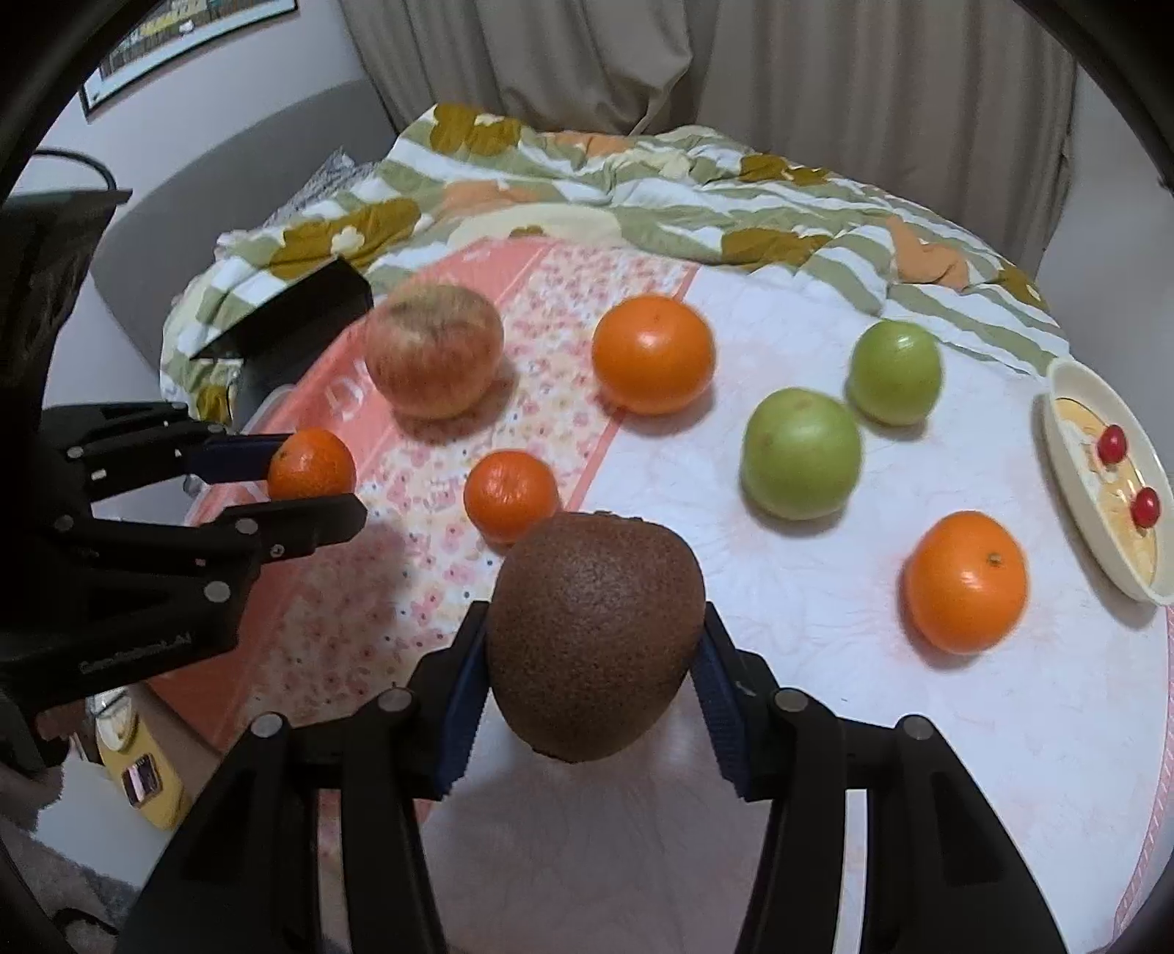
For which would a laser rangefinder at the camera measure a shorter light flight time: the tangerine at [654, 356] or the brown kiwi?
The brown kiwi.
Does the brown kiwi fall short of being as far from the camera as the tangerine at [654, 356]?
Yes.
